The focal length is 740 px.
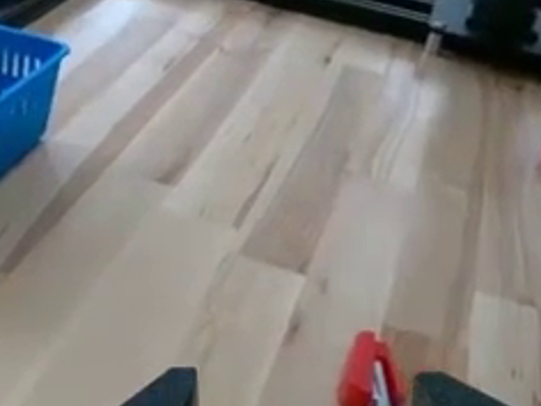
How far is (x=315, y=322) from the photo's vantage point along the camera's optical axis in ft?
1.23

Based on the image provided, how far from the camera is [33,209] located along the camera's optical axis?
413 millimetres

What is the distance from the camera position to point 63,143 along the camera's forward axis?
1.564 feet

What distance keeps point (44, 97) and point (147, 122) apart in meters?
0.09

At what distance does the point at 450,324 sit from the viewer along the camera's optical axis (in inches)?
15.38

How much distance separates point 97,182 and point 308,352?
0.17m

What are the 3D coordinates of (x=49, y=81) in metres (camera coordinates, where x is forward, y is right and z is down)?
(0.441, -0.130, -0.070)

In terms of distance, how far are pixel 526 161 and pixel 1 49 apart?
0.37 m

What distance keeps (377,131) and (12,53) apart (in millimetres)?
262

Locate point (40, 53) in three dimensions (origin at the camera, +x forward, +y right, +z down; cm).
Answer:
(45.0, -13.8, -8.8)

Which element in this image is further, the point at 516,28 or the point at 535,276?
the point at 516,28

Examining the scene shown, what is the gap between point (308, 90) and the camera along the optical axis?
1.983 ft

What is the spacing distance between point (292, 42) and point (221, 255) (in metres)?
0.33

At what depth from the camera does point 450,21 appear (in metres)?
0.70

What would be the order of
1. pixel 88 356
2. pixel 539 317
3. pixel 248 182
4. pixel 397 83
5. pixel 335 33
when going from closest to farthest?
1. pixel 88 356
2. pixel 539 317
3. pixel 248 182
4. pixel 397 83
5. pixel 335 33

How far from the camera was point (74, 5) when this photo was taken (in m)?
0.67

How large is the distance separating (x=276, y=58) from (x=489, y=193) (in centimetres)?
22.7

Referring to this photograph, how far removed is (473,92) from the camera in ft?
2.16

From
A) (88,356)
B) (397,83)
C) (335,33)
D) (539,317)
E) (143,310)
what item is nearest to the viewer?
(88,356)

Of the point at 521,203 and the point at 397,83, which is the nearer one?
the point at 521,203

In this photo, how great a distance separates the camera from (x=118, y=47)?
0.61 meters

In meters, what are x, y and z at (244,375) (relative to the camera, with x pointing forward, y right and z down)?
(0.334, -0.012, 0.079)

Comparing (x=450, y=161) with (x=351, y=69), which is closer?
(x=450, y=161)
